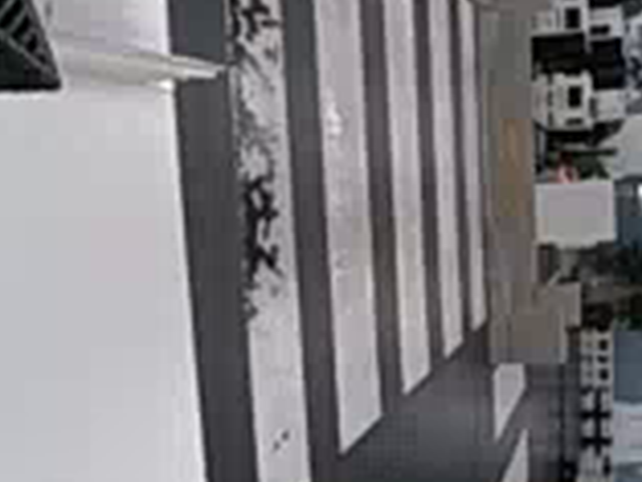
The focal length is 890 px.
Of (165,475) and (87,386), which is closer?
(87,386)

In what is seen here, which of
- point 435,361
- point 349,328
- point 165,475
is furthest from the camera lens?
point 435,361

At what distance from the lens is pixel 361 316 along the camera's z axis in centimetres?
354.0

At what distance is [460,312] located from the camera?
18.020ft

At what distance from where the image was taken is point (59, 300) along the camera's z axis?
509mm

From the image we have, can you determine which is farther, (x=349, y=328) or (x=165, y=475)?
(x=349, y=328)

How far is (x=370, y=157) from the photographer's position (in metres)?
3.735

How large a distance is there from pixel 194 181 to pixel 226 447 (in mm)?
713

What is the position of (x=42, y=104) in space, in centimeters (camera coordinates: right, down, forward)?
(-15.3, -7.5, 50.8)

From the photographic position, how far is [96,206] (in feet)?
1.801

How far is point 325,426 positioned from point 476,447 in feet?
10.014

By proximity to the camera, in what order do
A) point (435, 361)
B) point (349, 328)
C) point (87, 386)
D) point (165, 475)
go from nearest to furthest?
point (87, 386), point (165, 475), point (349, 328), point (435, 361)

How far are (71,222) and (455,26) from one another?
539.0 cm

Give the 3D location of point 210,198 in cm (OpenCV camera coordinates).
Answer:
(-28.4, -10.8, 235.5)

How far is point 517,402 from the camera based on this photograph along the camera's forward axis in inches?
307.80

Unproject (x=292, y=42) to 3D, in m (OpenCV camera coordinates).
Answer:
(-0.088, -0.639, 2.951)

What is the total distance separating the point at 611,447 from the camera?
12.786m

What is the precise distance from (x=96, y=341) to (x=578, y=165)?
950.9 cm

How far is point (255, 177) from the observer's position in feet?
8.603

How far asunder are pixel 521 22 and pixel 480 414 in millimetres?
3507

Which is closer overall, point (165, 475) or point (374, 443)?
point (165, 475)

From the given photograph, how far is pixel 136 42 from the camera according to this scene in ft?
1.980

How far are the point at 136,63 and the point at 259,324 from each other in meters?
2.102
